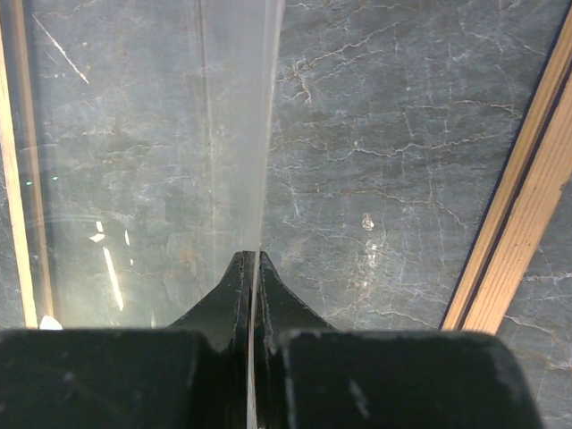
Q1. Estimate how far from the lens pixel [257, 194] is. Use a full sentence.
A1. Pixel [257, 194] sits 23.6 cm from the camera.

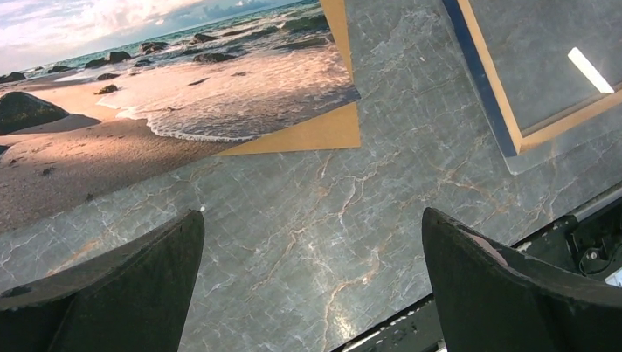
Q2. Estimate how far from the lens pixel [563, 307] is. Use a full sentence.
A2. Pixel [563, 307] sits 6.4 cm from the camera.

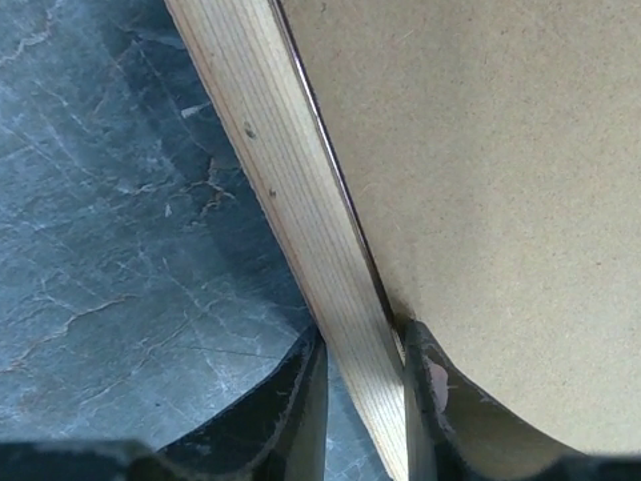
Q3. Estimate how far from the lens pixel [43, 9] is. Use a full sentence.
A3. Pixel [43, 9] sits 10.3 cm from the camera.

